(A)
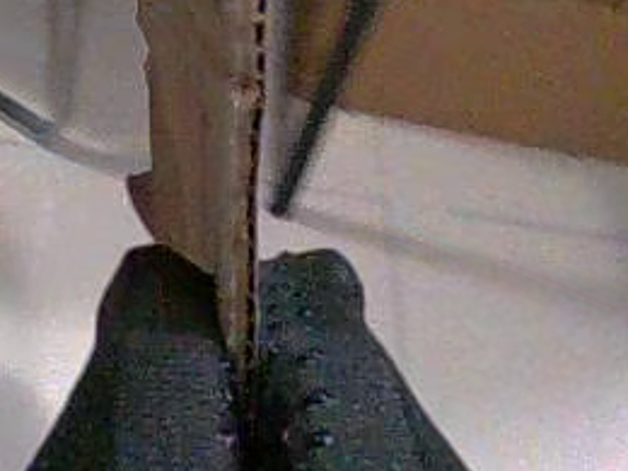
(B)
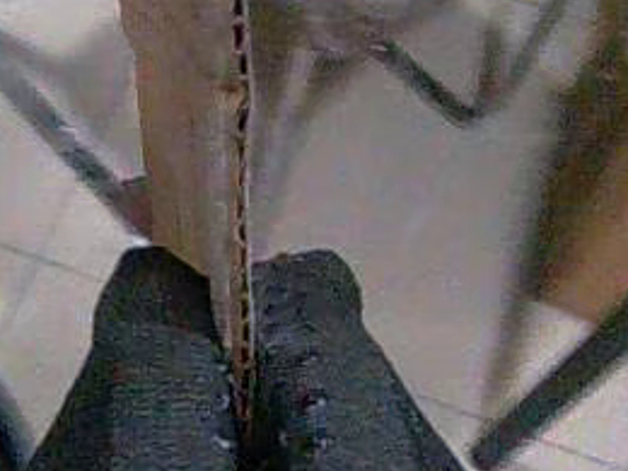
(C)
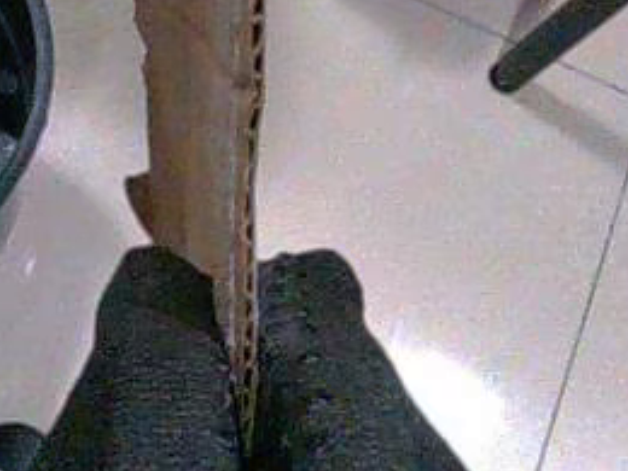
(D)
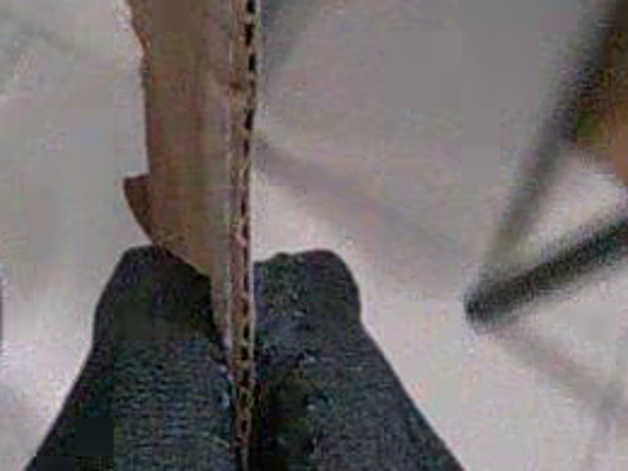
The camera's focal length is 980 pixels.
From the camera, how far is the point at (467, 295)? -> about 781 mm
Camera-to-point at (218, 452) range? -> about 66 mm
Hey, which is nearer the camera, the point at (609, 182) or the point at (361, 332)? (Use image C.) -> the point at (361, 332)
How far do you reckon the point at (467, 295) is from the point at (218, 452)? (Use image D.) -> about 726 mm
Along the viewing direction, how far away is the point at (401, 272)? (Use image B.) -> about 911 mm
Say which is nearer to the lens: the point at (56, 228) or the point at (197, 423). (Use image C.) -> the point at (197, 423)
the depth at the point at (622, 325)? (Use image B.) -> about 650 mm
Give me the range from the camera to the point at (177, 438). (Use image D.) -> about 65 mm
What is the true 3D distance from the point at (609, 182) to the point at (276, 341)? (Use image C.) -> about 781 mm
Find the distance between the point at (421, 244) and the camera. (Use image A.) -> about 1052 mm
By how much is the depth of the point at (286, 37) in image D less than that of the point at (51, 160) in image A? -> 188 mm
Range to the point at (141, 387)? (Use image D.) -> about 68 mm
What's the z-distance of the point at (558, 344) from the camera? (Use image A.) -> about 1025 mm
